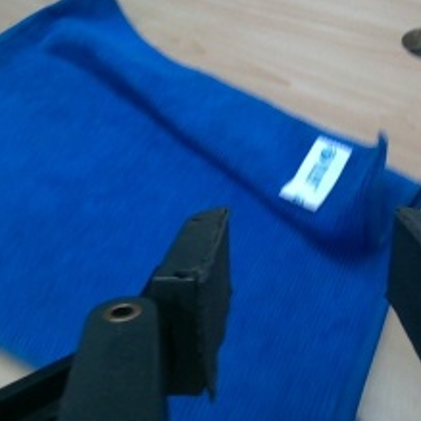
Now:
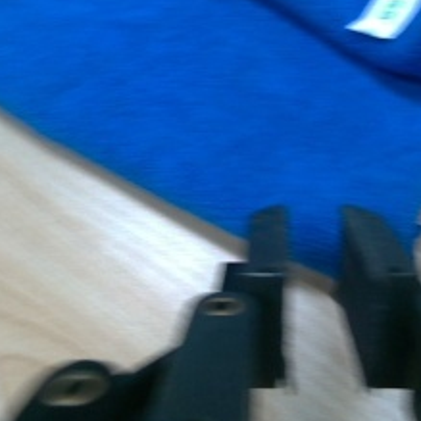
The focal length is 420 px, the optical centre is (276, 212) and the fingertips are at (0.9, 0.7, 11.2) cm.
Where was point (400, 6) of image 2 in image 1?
[324, 172]
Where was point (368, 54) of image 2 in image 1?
[298, 217]
